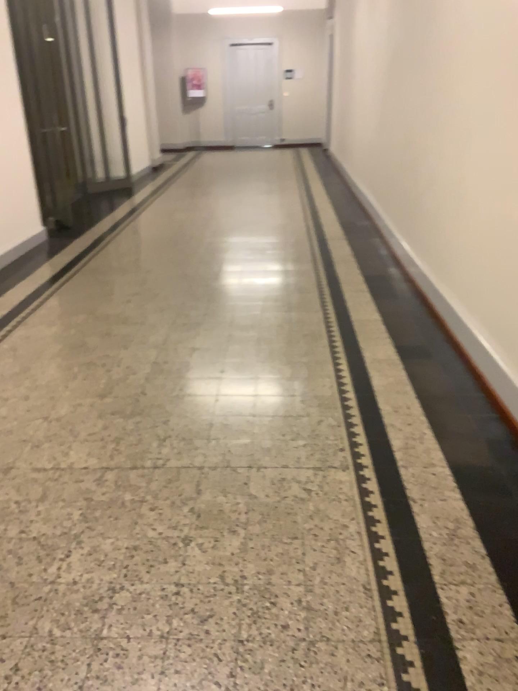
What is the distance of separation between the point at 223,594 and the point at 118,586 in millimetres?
333

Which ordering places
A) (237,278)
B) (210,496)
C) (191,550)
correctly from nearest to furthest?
(191,550) < (210,496) < (237,278)

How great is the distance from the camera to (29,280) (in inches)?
184

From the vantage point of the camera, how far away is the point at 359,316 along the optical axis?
386cm

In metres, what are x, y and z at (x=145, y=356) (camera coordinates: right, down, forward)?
(-0.65, 0.11, 3.36)

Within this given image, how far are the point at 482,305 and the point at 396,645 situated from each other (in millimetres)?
2099

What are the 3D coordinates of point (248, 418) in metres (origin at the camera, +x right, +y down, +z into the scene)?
(-0.05, 0.38, 2.70)

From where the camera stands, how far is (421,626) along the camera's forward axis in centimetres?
165

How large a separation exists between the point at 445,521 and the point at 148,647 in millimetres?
1084

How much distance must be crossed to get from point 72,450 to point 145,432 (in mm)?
321

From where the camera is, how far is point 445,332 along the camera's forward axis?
3.56m

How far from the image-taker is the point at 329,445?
249cm

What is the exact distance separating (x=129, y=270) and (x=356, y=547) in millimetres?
3547

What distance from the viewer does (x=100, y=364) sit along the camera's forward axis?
3.27 metres

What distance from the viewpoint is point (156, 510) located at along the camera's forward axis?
6.97ft

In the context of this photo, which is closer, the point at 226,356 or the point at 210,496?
the point at 210,496

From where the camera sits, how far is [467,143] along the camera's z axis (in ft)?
11.7

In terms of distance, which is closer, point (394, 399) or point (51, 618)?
point (51, 618)

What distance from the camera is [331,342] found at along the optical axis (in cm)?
349

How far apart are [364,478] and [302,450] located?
11.9 inches

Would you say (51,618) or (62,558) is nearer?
(51,618)

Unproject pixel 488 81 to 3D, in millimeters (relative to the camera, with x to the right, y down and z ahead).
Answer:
(1290, -1438, 3234)

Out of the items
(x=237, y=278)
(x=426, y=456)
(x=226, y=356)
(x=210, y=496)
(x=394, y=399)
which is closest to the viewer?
(x=210, y=496)
